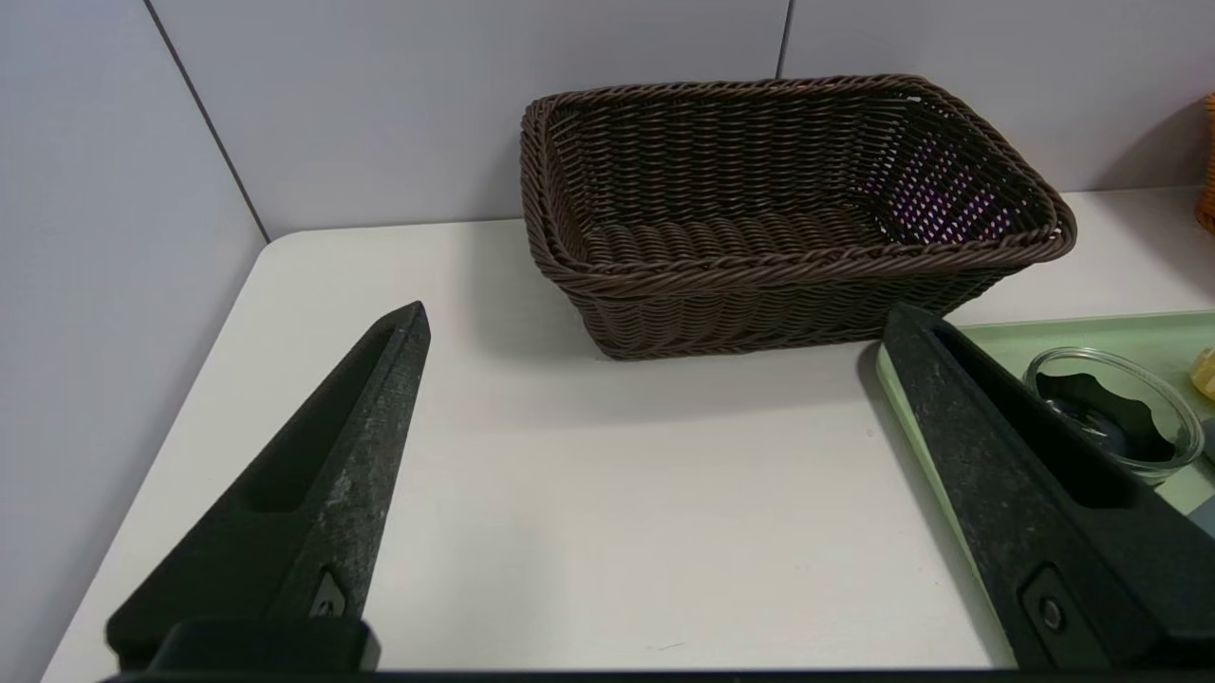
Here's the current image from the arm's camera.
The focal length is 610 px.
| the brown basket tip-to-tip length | 29.8 centimeters |
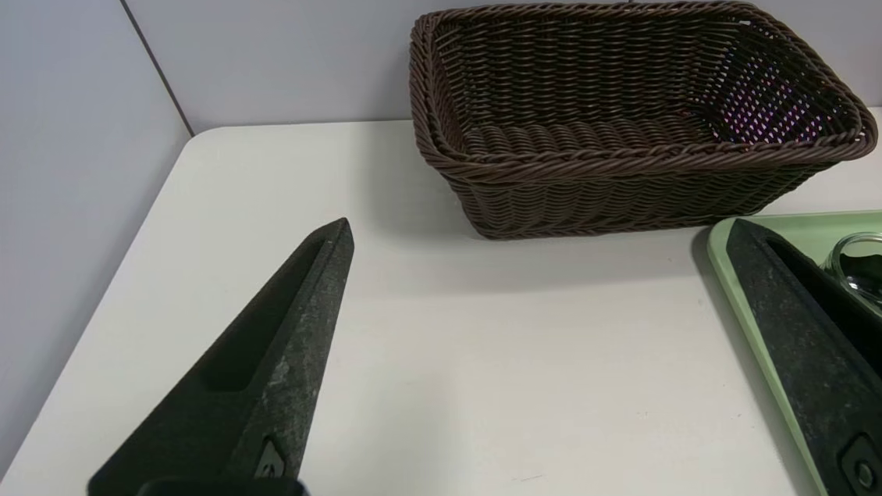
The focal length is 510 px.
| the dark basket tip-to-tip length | 29.8 centimeters |
